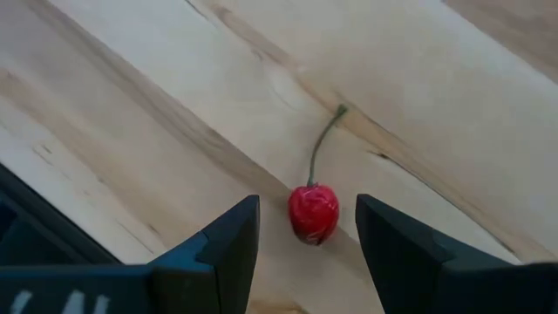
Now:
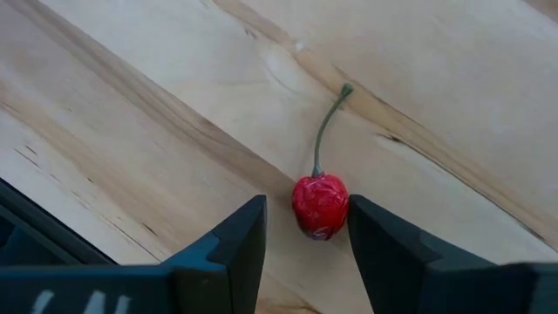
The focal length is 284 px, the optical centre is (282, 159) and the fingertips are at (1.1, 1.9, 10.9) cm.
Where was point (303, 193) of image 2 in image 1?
[298, 200]
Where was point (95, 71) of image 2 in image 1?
[110, 78]
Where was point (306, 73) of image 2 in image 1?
[306, 93]
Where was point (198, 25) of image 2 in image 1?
[209, 44]
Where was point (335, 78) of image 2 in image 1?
[332, 99]
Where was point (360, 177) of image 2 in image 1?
[350, 188]
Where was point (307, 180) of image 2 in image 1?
[302, 190]
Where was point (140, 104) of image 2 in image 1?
[152, 111]
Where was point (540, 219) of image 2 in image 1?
[510, 233]
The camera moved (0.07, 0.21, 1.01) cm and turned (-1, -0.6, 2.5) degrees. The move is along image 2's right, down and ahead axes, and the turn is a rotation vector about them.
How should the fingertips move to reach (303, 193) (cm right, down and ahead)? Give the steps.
Match in image 1: (298, 200)
Lens distortion: small
With the camera's turn undone = (298, 200) rotated by (1, 0.6, -2.5) degrees = (303, 194)
Disparity in y = 194 - 193 = 1 px, too small to triangulate
Depth: about 10.3 cm
Right of the camera = (x - centre x) * depth / focal length = (303 - 282) * 10.3 / 284 = 0.8 cm
Down from the camera = (y - centre y) * depth / focal length = (193 - 159) * 10.3 / 284 = 1.2 cm
From the fingertips = (right, down, depth) - fingertips = (0.8, 1.2, 10.3) - (1.1, 1.9, 10.9) = (-0.3, -0.7, -0.6) cm
Would closing now pinch that exact spot? yes
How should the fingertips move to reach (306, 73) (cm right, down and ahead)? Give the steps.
Match in image 1: (306, 93)
Lens distortion: small
With the camera's turn undone = (306, 93) rotated by (1, 0.6, -2.5) degrees = (306, 87)
Disparity in y = 87 - 73 = 14 px
Pixels from centre = 87 - 159 = -72 px
Depth = (focal length * move down - pixels from centre * move ahead) / disparity = (284 * 0.21 - (-72) * 1.01) / 14 = (59.64 - (-72.72)) / 14 = 132.36 / 14 = 9.5 cm
Right of the camera = (x - centre x) * depth / focal length = (306 - 282) * 9.5 / 284 = 0.8 cm
Down from the camera = (y - centre y) * depth / focal length = (73 - 159) * 9.5 / 284 = -2.9 cm
From the fingertips = (right, down, depth) - fingertips = (0.8, -2.9, 9.5) - (1.1, 1.9, 10.9) = (-0.3, -4.8, -1.4) cm
Would closing now pinch that exact spot? no
